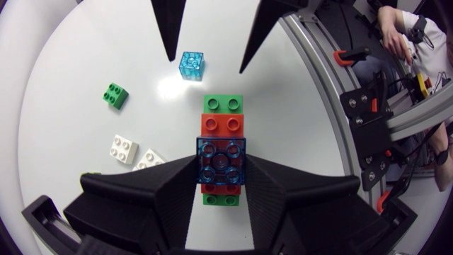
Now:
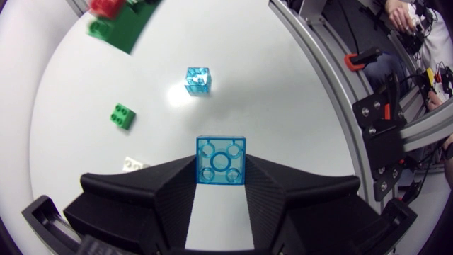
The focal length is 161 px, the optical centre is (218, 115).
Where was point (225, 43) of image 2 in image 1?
[220, 33]
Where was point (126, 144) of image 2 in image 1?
[117, 123]
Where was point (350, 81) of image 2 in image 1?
[338, 75]
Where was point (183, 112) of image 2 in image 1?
[176, 94]
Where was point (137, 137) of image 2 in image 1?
[129, 117]
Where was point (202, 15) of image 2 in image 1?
[199, 6]
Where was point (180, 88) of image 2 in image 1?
[173, 73]
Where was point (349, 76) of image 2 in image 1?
[337, 70]
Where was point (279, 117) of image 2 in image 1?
[268, 104]
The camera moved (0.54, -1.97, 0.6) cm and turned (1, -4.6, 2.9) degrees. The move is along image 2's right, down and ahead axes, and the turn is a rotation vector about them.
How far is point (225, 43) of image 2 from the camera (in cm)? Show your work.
Same point in image 1: (220, 33)
Lens distortion: too large to triangulate
Estimated depth ≈ 26.2 cm
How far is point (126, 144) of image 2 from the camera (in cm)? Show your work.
Same point in image 1: (117, 123)
Lens distortion: too large to triangulate
Estimated depth ≈ 21.9 cm
